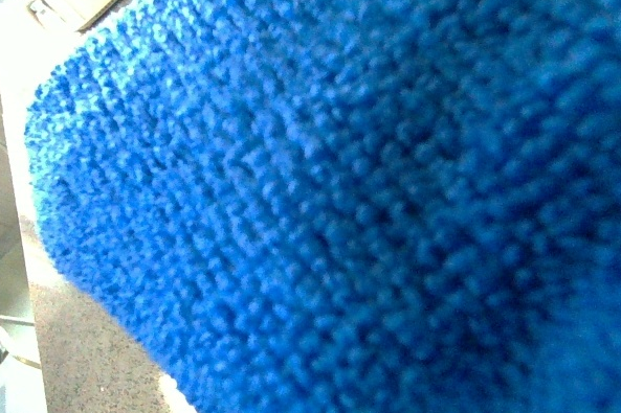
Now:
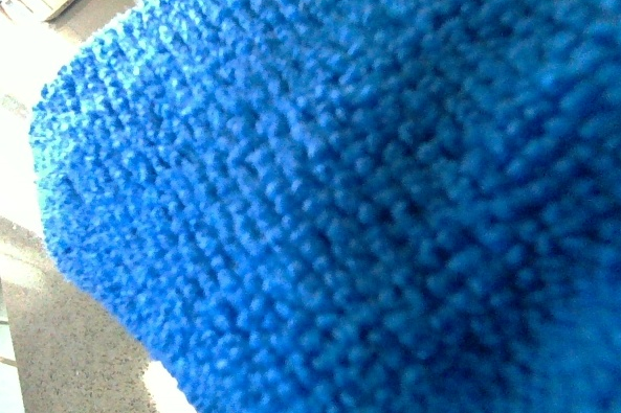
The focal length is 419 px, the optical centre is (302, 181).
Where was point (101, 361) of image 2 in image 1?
[126, 378]
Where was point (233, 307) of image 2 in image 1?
moved
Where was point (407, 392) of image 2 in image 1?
on the gripper
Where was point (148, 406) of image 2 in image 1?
out of view
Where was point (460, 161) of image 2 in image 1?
moved
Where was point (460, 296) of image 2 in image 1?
moved
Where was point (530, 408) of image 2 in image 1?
on the gripper
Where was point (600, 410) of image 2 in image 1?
on the gripper
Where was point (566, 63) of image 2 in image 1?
moved
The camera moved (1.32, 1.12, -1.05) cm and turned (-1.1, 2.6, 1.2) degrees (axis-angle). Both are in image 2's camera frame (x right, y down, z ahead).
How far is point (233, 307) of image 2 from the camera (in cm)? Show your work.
Match in image 1: it moved, so can't triangulate
Depth by eye ≈ 5.5 cm
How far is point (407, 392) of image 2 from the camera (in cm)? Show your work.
Match in image 1: it moves with the camera, so can't triangulate
Depth by eye ≈ 4.8 cm
